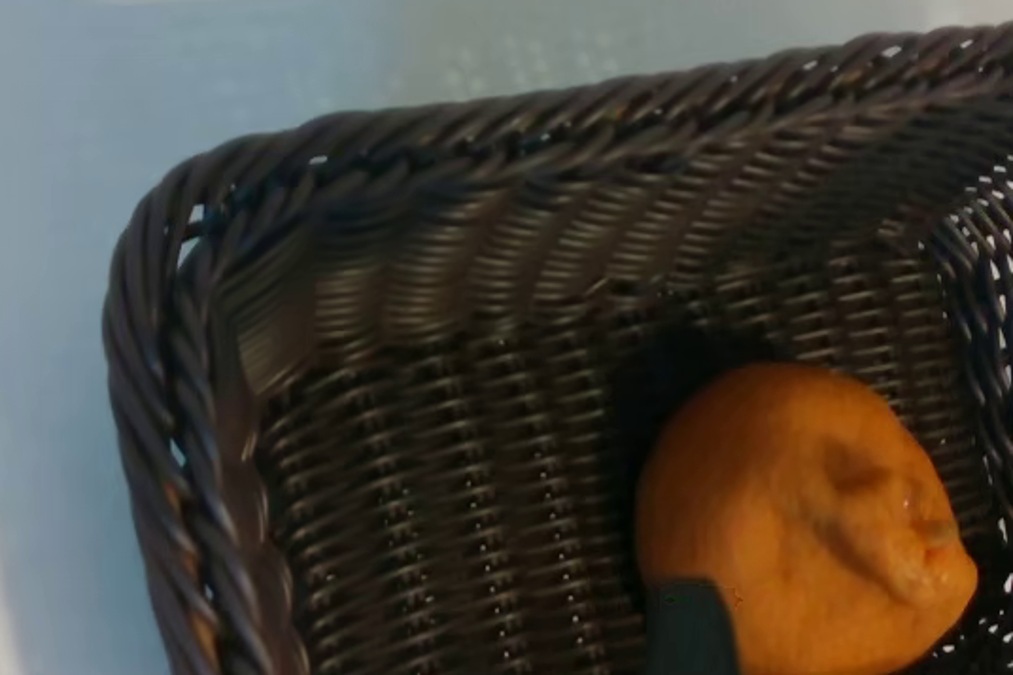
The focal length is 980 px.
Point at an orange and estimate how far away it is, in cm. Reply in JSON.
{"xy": [787, 490], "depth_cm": 19.2}
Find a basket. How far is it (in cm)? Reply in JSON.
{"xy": [409, 333], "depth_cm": 19.9}
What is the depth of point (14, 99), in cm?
18.1
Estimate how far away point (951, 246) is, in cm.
24.9
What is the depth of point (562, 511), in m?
0.21
